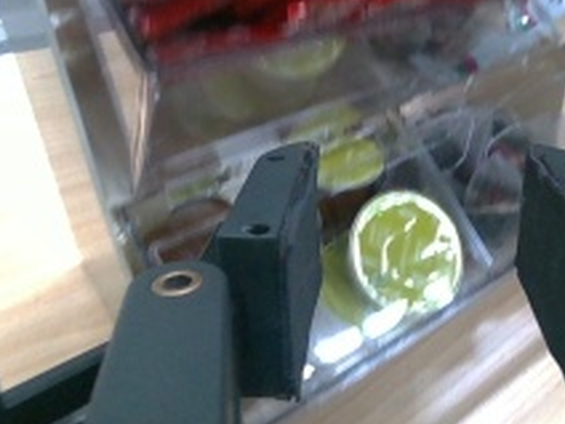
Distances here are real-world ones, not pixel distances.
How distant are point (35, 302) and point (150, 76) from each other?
239mm

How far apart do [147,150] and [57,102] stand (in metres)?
0.051

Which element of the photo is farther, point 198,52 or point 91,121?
point 91,121

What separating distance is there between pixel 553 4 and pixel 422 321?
135 mm

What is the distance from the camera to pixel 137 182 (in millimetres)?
192

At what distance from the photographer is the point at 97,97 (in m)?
0.179

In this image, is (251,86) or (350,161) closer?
(251,86)

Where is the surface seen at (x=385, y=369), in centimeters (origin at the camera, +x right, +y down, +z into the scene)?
(5.5, 8.3, 30.4)

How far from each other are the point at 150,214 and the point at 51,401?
151 mm

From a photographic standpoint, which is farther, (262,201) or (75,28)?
(75,28)

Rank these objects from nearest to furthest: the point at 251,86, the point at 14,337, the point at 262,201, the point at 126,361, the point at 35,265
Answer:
the point at 126,361, the point at 262,201, the point at 251,86, the point at 14,337, the point at 35,265

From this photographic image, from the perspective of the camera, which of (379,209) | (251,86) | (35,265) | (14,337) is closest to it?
(251,86)

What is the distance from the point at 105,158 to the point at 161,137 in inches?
1.44

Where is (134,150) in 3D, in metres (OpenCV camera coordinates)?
(-0.042, -0.018, 0.179)

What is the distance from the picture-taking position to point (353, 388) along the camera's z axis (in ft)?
0.973

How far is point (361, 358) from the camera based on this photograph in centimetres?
22.3

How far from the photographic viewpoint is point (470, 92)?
308 millimetres

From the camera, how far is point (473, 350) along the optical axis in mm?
311

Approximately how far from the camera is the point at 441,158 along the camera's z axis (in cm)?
29.9

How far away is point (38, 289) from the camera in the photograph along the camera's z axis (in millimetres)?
337

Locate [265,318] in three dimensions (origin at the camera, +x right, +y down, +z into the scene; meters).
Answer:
(-0.002, 0.015, 0.083)

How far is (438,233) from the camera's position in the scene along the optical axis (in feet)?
0.810

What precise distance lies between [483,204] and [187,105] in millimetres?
182
